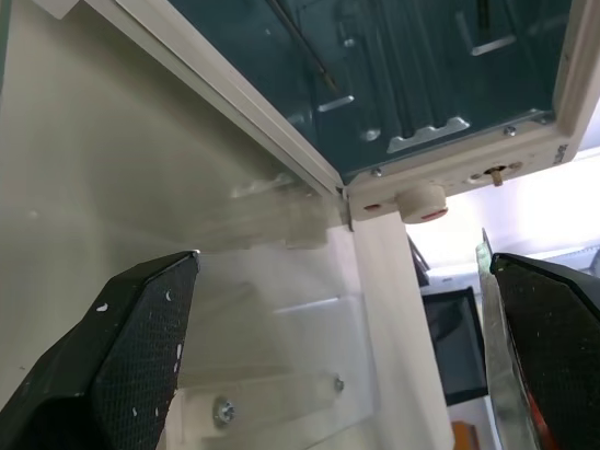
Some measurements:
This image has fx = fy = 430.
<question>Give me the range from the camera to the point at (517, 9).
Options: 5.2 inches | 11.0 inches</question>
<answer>11.0 inches</answer>
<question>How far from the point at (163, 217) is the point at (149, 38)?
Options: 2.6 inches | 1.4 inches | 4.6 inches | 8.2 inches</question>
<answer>2.6 inches</answer>
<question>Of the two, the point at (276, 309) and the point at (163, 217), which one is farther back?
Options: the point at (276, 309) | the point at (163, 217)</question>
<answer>the point at (276, 309)</answer>
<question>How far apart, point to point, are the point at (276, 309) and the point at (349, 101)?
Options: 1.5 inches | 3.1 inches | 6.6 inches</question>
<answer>6.6 inches</answer>
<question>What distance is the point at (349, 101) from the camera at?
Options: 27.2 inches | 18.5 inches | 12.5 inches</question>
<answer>12.5 inches</answer>
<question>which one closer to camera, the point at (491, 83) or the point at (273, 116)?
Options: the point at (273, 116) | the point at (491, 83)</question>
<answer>the point at (273, 116)</answer>
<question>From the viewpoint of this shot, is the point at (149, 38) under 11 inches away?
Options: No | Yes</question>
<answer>Yes</answer>
